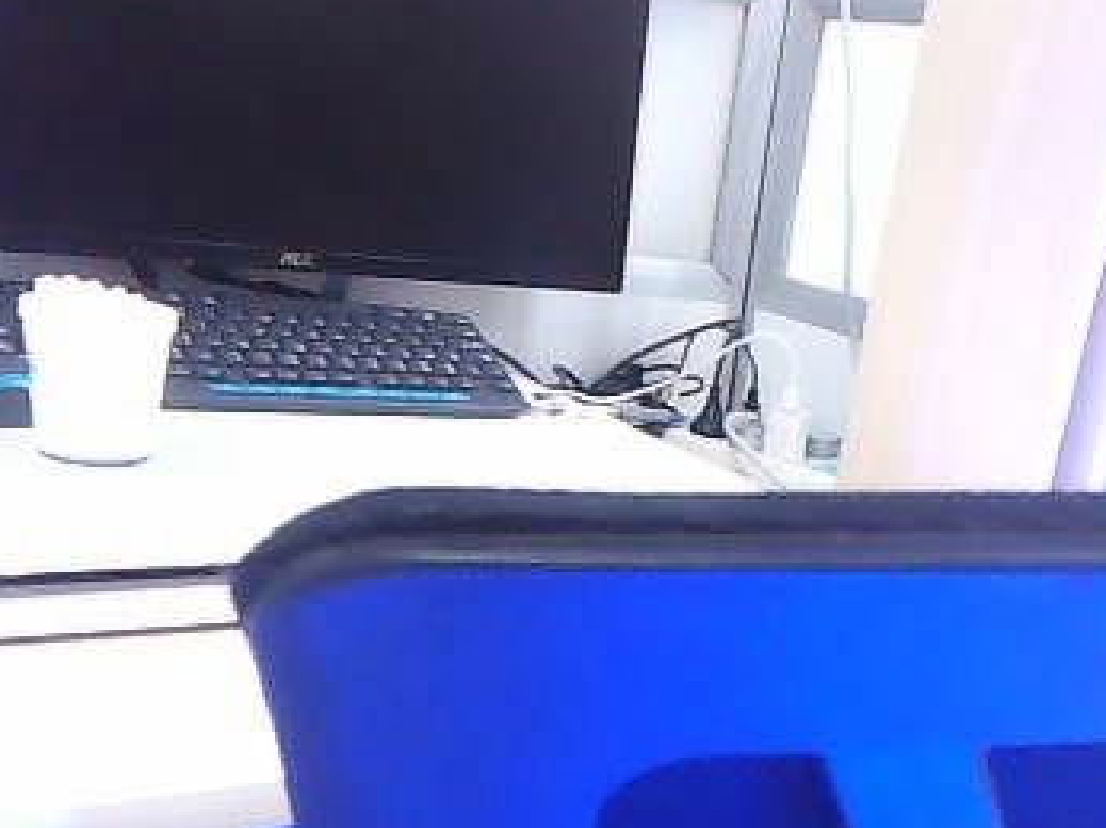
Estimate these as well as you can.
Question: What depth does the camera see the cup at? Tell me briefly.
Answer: 0.799 m or so.

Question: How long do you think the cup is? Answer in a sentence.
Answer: My estimate is 0.101 m.

